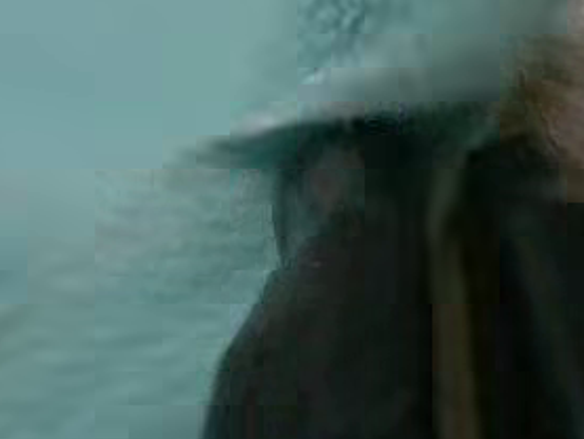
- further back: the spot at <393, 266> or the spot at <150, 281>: the spot at <150, 281>
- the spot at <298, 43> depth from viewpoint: 0.105 meters
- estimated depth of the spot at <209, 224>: 0.097 meters
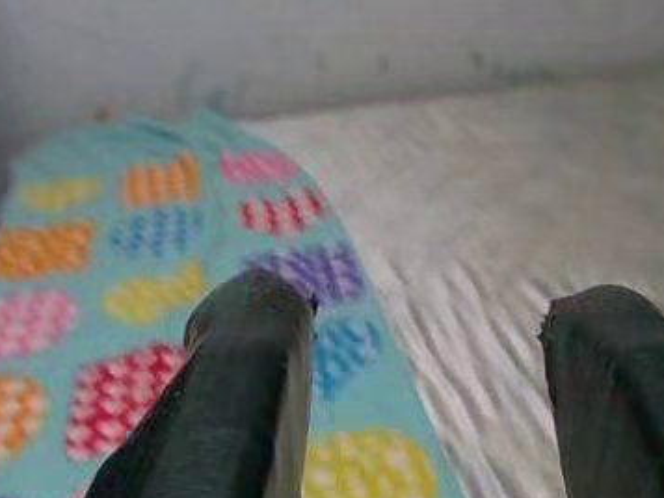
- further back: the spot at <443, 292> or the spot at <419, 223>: the spot at <419, 223>
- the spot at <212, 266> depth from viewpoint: 0.916 meters
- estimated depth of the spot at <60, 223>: 1.043 meters
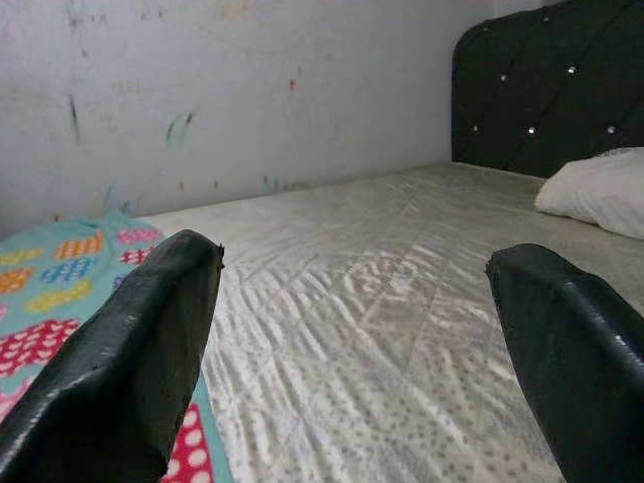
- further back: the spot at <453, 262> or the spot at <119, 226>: the spot at <119, 226>
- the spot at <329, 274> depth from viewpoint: 0.828 meters
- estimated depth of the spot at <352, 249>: 0.946 meters
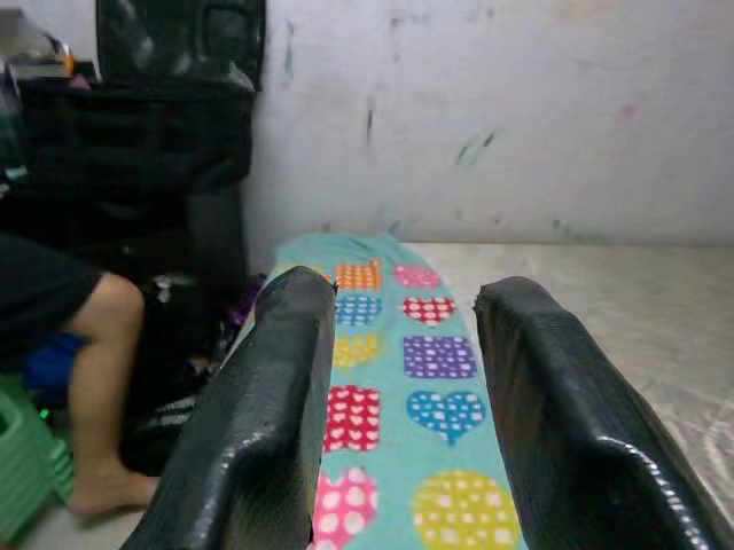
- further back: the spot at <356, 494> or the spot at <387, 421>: the spot at <387, 421>
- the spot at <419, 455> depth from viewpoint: 0.665 meters
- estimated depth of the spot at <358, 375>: 0.828 meters
